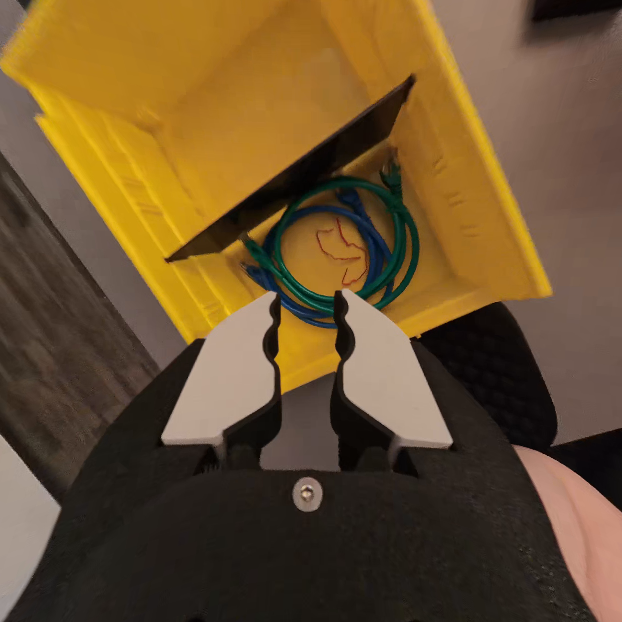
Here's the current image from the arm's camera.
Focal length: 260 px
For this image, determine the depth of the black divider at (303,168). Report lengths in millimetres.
177 millimetres
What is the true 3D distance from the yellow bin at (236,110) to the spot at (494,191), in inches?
8.9 inches
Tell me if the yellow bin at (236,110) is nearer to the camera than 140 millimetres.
no
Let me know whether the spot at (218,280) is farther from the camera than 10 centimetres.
yes
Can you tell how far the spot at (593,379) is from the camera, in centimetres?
23.5 centimetres
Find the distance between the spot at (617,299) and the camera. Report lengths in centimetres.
21.5 centimetres
